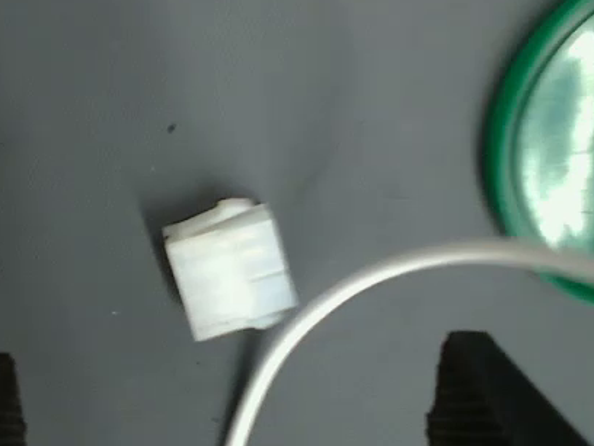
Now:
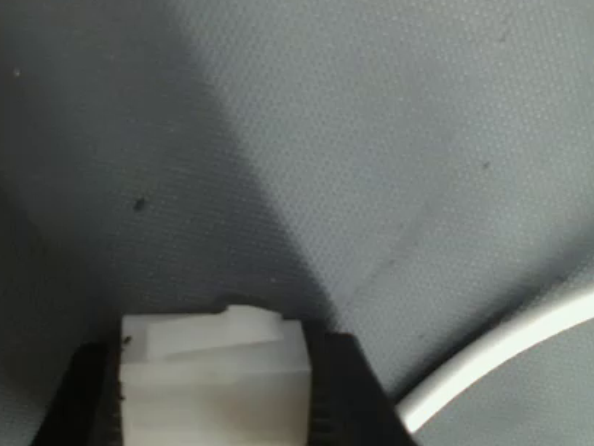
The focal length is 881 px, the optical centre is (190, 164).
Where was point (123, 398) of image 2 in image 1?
[168, 246]
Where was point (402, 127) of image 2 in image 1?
[334, 106]
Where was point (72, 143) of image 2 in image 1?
[153, 96]
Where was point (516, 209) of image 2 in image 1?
[393, 162]
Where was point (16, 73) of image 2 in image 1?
[130, 51]
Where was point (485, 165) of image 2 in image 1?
[377, 133]
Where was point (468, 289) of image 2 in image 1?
[364, 211]
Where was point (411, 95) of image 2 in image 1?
[340, 87]
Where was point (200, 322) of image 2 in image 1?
[211, 214]
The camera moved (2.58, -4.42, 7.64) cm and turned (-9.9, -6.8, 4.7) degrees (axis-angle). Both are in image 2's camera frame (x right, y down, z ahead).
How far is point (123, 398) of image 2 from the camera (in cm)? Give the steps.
Match in image 1: (168, 246)
Lens distortion: small
With the camera's turn undone = (168, 246) rotated by (9.9, 6.8, -4.7) degrees = (273, 91)
Parallax in y = 91 - 398 = -307 px
Pixels from centre = 91 - 164 = -73 px
Depth = (focal length × move down - pixels from centre × move ahead) / parallax = (881 × (-4.42) - (-73) × 7.64) / (-307) = (-3894.02 - (-557.72)) / (-307) = -3336.3 / (-307) = 10.9 cm
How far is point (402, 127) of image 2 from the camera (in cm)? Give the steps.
Match in image 1: (334, 106)
Lens distortion: small
With the camera's turn undone = (334, 106) rotated by (9.9, 6.8, -4.7) degrees = (438, -71)
Parallax in y = -71 - 127 = -198 px
Pixels from centre = -71 - 164 = -235 px
Depth = (focal length × move down - pixels from centre × move ahead) / parallax = (881 × (-4.42) - (-235) × 7.64) / (-198) = (-3894.02 - (-1795.4)) / (-198) = -2098.62 / (-198) = 10.6 cm
